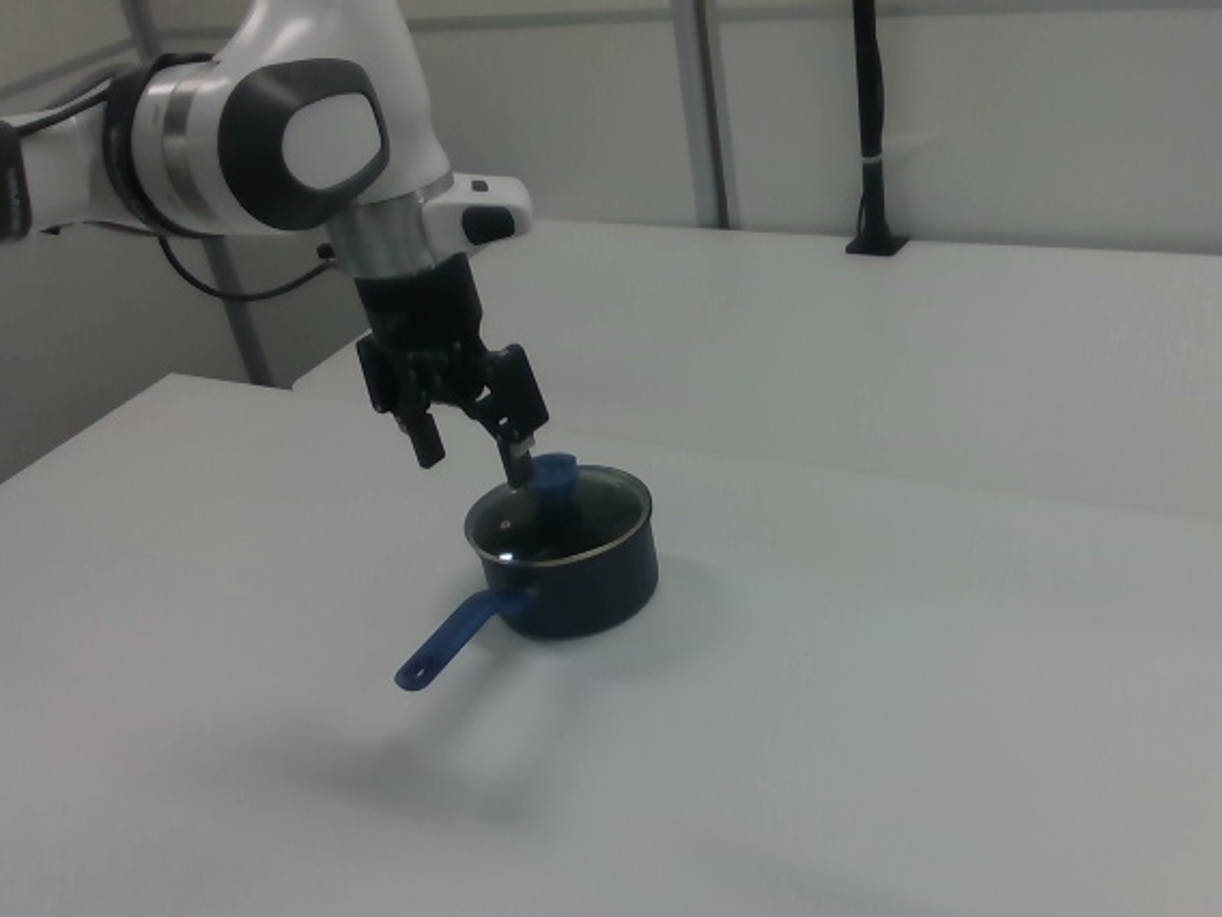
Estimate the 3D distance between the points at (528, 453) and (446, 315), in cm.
11.3
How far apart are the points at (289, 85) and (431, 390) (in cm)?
25.0
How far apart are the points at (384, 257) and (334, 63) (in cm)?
12.2
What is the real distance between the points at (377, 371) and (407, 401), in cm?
3.5
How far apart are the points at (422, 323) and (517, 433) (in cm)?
9.4
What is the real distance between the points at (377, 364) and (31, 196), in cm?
26.5
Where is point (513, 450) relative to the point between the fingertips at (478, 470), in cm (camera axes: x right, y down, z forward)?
3.2, -1.2, -5.0
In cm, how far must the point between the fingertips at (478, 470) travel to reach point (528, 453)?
6.0
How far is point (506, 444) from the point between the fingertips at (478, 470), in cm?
6.0
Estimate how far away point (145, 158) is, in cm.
72.6
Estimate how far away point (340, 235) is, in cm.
81.6
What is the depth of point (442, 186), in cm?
82.0
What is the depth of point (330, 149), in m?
0.73
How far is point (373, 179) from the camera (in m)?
0.79
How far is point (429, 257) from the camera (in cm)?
82.4
